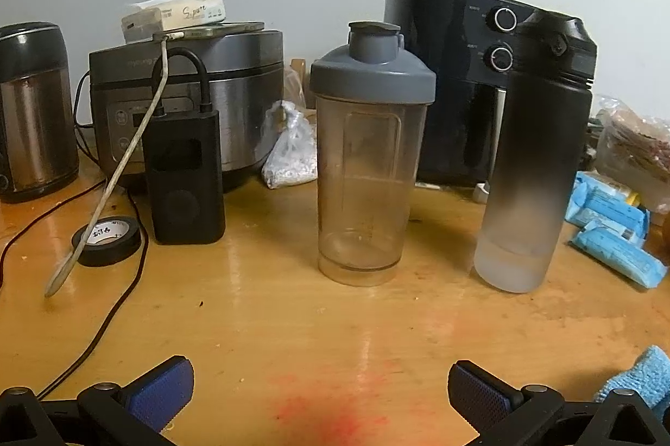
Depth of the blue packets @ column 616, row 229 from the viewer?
It's roughly 43.9 centimetres from the lens.
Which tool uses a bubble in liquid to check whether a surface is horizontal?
A spirit level
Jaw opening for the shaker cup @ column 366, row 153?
roughly 7.9 centimetres
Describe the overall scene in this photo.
A wooden table holds two drink containers, kitchen appliances, a roll of black tape, cables and some packets against a pale wall. Two dark gripper fingers reach in from the bottom edge, and there are reddish marks on the tabletop between them.
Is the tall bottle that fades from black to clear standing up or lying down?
It is standing upright on the table.
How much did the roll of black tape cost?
The photo can't tell us what the tape cost.
